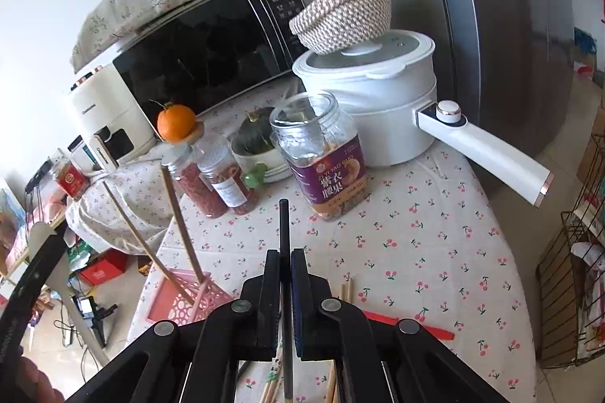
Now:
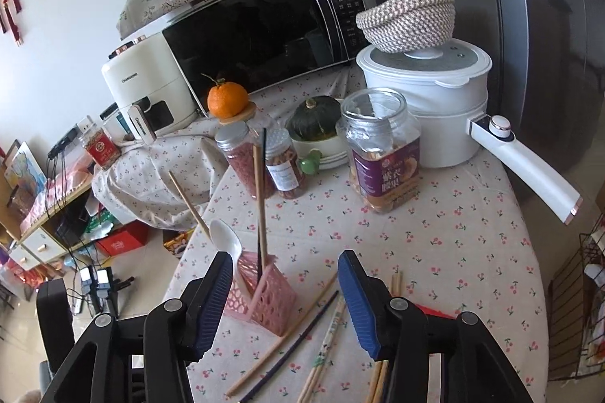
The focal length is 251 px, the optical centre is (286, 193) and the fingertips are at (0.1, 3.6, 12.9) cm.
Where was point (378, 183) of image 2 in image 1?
[317, 189]
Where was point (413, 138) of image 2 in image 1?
[350, 138]
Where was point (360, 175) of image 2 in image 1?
[300, 183]
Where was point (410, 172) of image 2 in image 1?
[354, 174]
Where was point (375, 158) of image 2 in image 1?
[308, 164]
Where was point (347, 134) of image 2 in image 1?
[280, 143]
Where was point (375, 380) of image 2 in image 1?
[330, 394]
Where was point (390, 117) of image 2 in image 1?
[318, 119]
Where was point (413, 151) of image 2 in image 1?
[352, 151]
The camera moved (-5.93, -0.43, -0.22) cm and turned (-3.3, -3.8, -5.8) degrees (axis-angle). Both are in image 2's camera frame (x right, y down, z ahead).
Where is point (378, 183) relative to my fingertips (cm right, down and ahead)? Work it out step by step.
Same point in image 1: (317, 189)
Lens distortion: too large to triangulate
Depth ≈ 31.5 cm
Right of the camera ≈ 12.0 cm
Down from the camera ≈ -1.3 cm
Offset = (right, down, depth) - fingertips = (12.0, -1.3, 31.5) - (0.1, 3.6, 12.9) = (11.9, -4.9, 18.6) cm
Between the fingers? no
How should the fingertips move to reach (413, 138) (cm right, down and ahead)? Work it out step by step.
Same point in image 1: (350, 138)
Lens distortion: too large to triangulate
Depth ≈ 28.6 cm
Right of the camera ≈ 16.2 cm
Down from the camera ≈ -7.0 cm
Offset = (right, down, depth) - fingertips = (16.2, -7.0, 28.6) - (0.1, 3.6, 12.9) = (16.1, -10.6, 15.7) cm
Between the fingers? no
